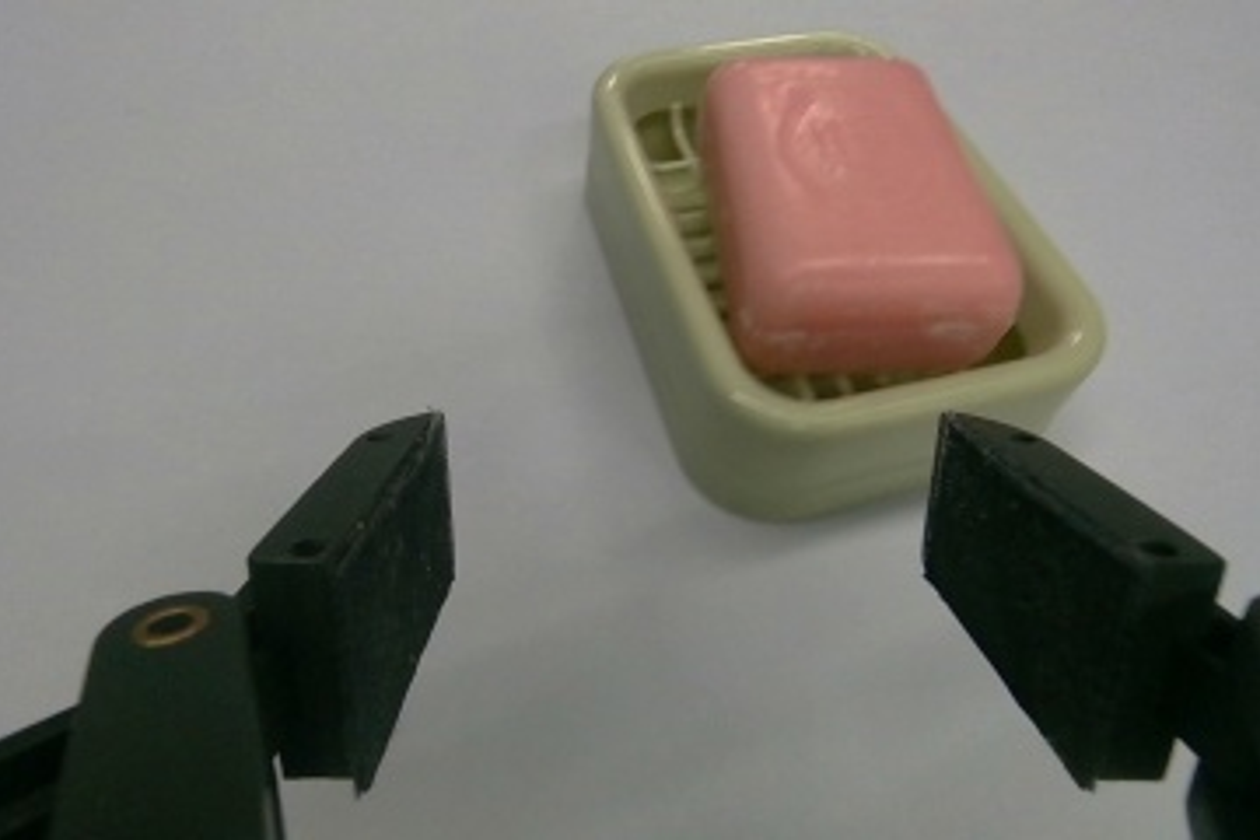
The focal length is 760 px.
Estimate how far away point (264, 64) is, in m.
0.244
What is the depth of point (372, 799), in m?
0.129
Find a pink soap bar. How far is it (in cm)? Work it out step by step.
Position in the image: (862, 246)
Edge pixels: (715, 215), (995, 215)
Size in pixels = 995 - 715 = 280 px
Physical size ≈ 5.4 cm
Distance from the camera = focal length × physical size / size in pixels = 760 × 5.4 / 280 = 14.7 cm
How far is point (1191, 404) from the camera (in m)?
0.179
